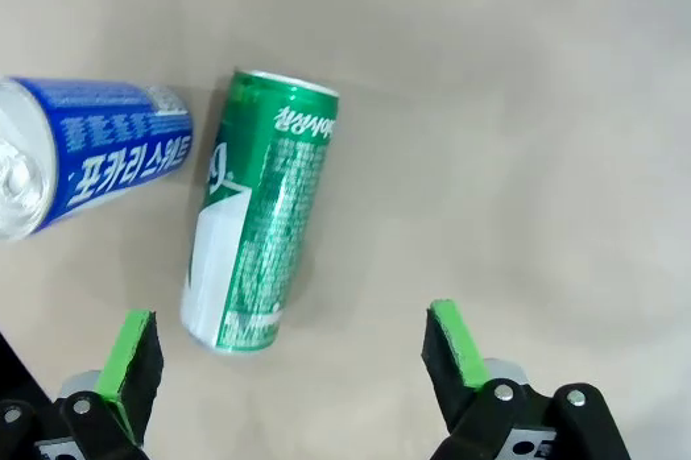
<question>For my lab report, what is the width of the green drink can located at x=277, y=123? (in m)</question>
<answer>0.046m</answer>
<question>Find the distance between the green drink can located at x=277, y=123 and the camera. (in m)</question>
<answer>0.196m</answer>
